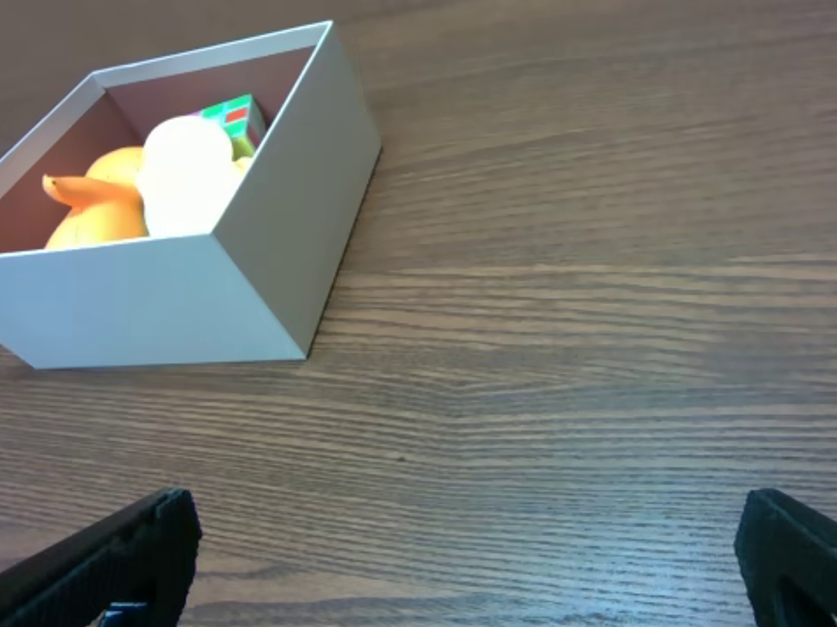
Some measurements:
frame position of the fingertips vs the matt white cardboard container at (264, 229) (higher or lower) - Lower
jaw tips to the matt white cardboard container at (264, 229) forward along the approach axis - 18 cm
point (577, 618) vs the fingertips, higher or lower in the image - Lower
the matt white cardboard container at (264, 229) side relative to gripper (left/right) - Left
